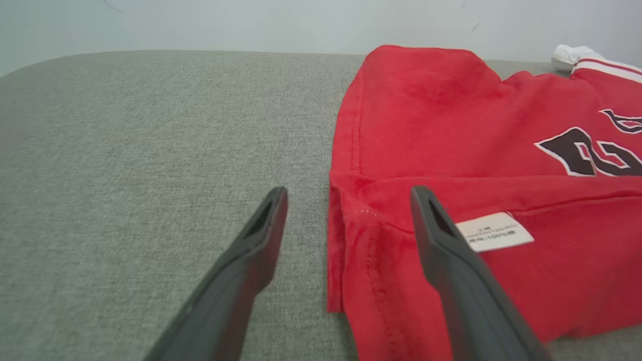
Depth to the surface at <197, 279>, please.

about 12.9 centimetres

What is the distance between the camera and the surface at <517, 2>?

about 46.3 centimetres

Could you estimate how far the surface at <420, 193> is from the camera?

about 9.5 centimetres

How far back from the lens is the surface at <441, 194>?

about 14.3 centimetres

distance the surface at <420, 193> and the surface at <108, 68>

about 31.2 centimetres

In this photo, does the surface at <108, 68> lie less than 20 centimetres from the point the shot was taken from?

no

